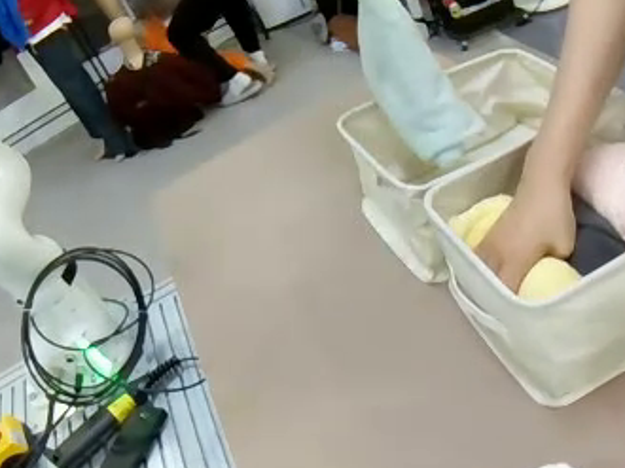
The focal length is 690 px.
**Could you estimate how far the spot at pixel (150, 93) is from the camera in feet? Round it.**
Around 12 feet.

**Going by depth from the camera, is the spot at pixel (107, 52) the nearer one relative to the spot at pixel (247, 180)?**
No.

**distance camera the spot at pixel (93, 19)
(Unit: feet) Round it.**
Around 12 feet.

